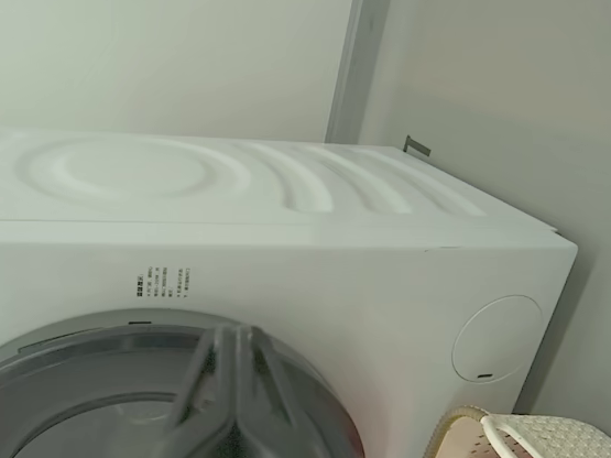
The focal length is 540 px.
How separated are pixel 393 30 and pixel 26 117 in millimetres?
621

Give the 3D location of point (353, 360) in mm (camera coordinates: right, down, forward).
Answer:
(45, 121, 505)

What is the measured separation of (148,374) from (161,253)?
0.11 meters

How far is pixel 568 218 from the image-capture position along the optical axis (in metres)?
0.67

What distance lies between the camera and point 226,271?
1.476 ft

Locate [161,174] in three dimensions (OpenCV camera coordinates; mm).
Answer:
(-166, -64, 621)

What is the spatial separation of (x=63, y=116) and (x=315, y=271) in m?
0.63

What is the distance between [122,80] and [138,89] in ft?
0.09

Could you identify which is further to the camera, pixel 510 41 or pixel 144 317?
pixel 510 41

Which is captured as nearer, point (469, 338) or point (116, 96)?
point (469, 338)

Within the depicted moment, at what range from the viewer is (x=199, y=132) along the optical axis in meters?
0.97

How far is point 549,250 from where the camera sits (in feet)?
1.72

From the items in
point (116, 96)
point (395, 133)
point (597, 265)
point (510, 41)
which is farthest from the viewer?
point (395, 133)

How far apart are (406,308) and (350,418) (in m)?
0.11

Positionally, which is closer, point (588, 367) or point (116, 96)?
point (588, 367)

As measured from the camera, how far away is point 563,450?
486 millimetres

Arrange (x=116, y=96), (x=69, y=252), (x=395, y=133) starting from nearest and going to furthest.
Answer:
(x=69, y=252), (x=116, y=96), (x=395, y=133)

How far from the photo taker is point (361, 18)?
3.185 ft

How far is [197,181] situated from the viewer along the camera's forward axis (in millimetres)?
624

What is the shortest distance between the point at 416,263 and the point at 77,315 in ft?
0.97

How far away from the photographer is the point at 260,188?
0.62 m

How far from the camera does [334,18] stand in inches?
37.80

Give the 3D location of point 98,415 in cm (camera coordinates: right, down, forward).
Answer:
(-19.0, 16.8, 45.6)
